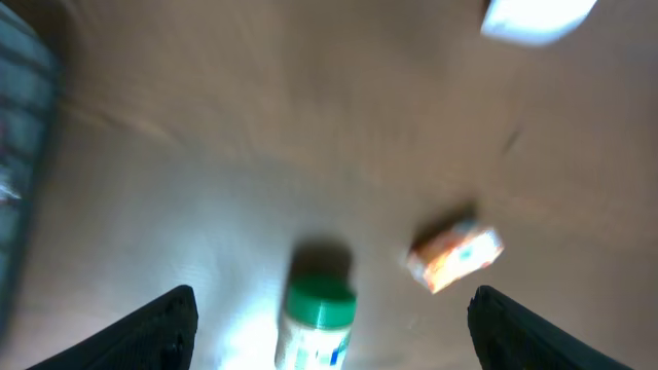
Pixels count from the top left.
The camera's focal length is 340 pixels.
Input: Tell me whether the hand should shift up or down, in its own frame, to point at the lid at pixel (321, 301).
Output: down
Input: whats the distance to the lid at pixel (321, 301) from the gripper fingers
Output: 8.6in
